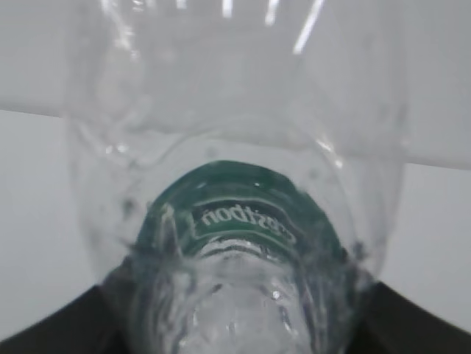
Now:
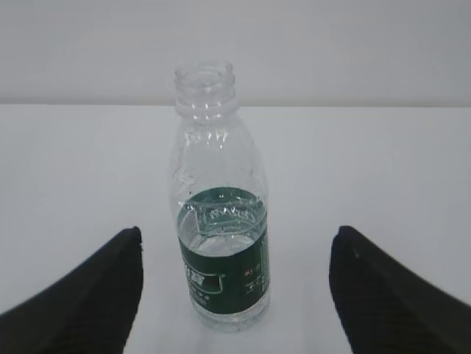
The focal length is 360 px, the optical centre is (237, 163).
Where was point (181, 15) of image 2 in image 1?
[185, 64]
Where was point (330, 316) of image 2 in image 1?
out of view
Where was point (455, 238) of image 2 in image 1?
out of view
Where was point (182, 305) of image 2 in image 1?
out of view
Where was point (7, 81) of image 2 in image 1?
out of view
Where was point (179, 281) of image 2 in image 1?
out of view
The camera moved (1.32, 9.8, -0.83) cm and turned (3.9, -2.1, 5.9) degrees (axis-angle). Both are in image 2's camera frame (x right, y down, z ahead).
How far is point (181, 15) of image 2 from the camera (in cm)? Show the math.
Match in image 1: (185, 64)
Lens distortion: small
Without the rotation = (185, 64) rotated by (-3.9, 2.1, -5.9) degrees = (191, 95)
Disparity in y = 95 − 15 = 80 px
Pixels from centre = 95 − 163 = -68 px
Depth = (focal length × move down − pixels from centre × move ahead) / disparity = (360 × 9.8 − (-68) × (-0.83)) / 80 = (3528 − 56.44) / 80 = 3471.56 / 80 = 43.4 cm
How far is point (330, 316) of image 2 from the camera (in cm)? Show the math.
Match in image 1: out of view, so can't triangulate
Depth by eye ≈ 20.8 cm
